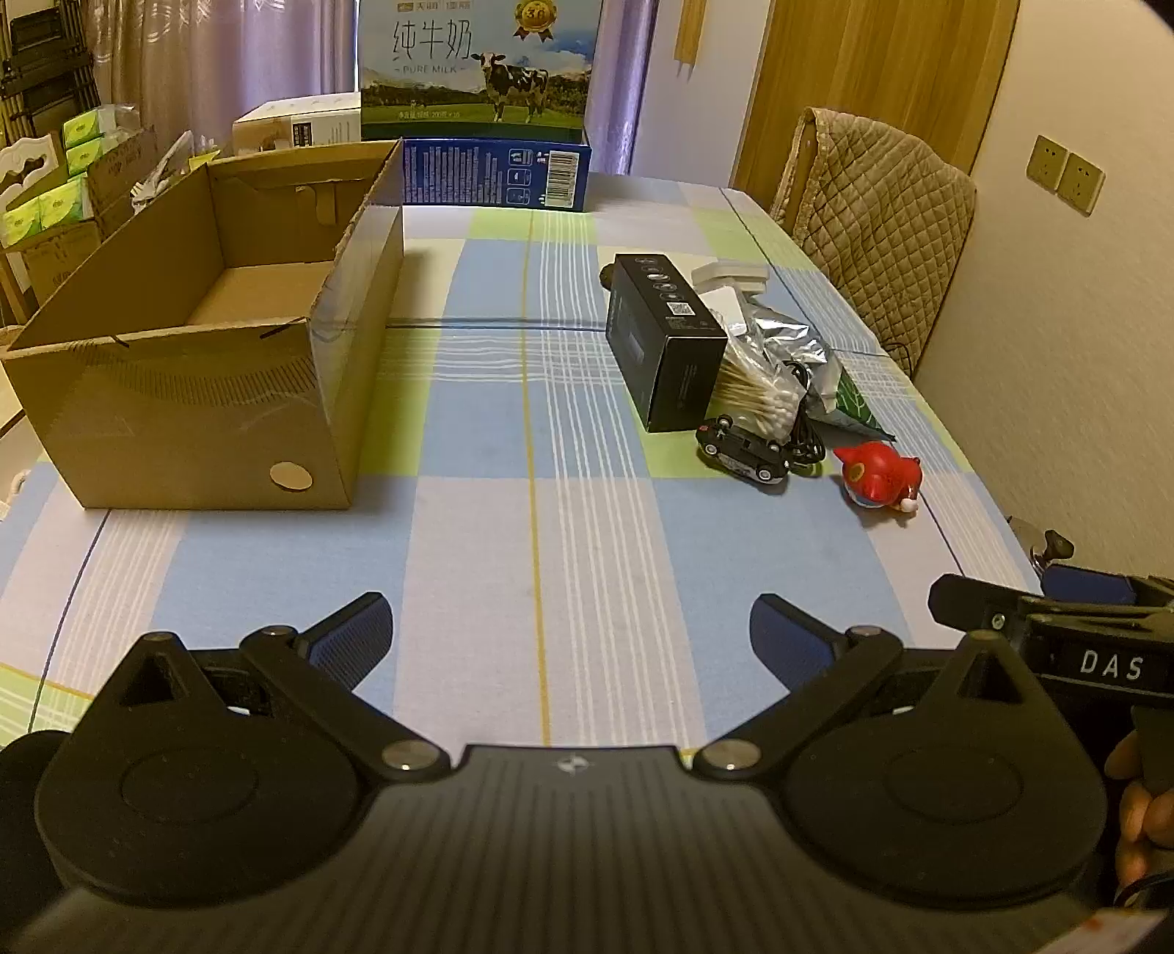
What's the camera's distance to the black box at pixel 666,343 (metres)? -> About 0.329m.
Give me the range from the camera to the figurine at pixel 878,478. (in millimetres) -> Depth: 322mm.
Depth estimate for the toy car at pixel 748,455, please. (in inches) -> About 13.7in from the camera.
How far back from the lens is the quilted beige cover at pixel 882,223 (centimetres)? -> Somewhere near 79.2cm.
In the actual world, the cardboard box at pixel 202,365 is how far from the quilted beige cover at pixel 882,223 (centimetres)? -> That's roughly 100.4cm.
